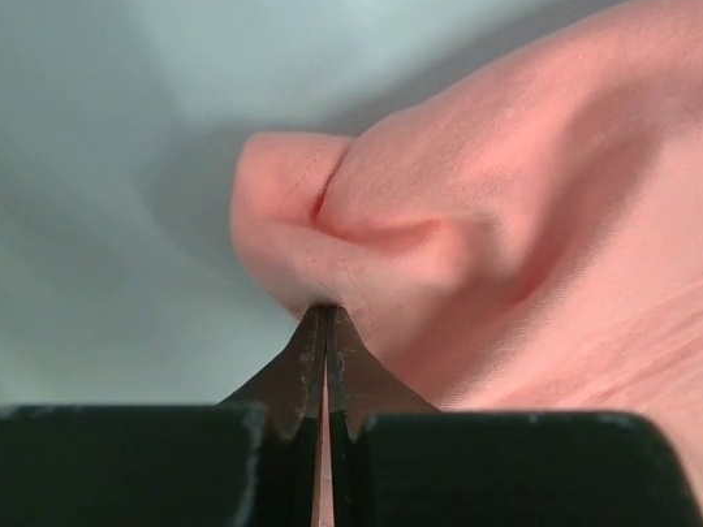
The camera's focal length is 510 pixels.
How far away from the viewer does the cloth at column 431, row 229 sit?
0.132 meters
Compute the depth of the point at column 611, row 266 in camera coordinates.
0.134 meters
